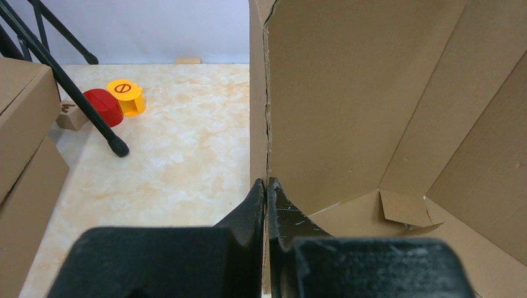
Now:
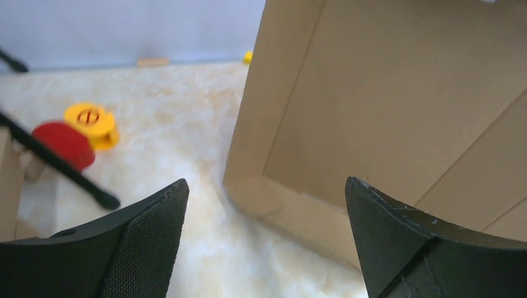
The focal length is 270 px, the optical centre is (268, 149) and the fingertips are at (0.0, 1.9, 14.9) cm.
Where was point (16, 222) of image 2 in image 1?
[44, 139]
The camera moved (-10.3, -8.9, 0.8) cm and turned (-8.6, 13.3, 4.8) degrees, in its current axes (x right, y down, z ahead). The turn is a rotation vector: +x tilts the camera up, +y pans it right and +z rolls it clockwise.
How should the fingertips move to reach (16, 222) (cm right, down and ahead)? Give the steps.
Match in image 1: (44, 139)
Lens distortion: small
Without the rotation = (44, 139) rotated by (8.6, -13.3, -4.8) degrees = (-97, 117)
Disparity in x = -97 − 16 = -113 px
Pixels from centre = -97 − 268 = -365 px
Depth = (focal length × move right − pixels from centre × move ahead) / disparity = (270 × (-10.3) − (-365) × 0.8) / (-113) = (-2781 − (-292)) / (-113) = -2489 / (-113) = 22.0 cm
Right of the camera ≈ -20.8 cm
Down from the camera ≈ 6.1 cm
Offset = (right, down, depth) − fingertips = (-20.8, 6.1, 22.0) − (0.0, 1.9, 14.9) = (-20.8, 4.2, 7.1) cm
Between the fingers? no
